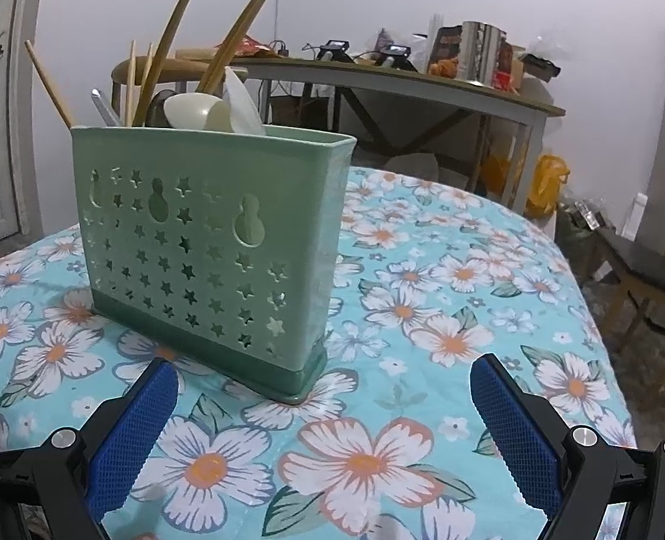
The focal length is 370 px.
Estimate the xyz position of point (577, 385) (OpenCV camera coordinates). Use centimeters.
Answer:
(18.4, 8.7, 21.9)

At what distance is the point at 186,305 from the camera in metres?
0.20

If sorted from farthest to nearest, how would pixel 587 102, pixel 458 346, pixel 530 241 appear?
pixel 587 102, pixel 530 241, pixel 458 346

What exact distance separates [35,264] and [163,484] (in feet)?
0.89

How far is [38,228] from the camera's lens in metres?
1.22

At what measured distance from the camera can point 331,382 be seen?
0.21 meters

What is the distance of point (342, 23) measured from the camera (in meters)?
1.90

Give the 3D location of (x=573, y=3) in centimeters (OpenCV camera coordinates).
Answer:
(134.8, -146.2, 127.3)

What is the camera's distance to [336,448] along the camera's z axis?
0.17 m

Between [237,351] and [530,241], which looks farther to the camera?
[530,241]

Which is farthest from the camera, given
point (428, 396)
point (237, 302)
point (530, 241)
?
point (530, 241)

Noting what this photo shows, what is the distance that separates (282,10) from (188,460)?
2643 millimetres

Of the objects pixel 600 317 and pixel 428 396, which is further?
pixel 600 317

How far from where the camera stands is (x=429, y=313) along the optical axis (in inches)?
11.50

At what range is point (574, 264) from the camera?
1.48 m

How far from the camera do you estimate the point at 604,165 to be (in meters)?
1.58

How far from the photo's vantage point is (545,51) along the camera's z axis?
1319 millimetres

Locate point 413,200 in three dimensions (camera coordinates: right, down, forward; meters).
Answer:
(0.128, -0.110, 0.561)

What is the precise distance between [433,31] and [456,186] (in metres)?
0.61

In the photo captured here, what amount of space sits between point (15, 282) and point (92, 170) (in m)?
0.16

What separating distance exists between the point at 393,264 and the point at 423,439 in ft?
0.68

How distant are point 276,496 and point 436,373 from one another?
0.13 m

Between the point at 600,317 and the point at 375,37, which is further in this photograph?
the point at 375,37
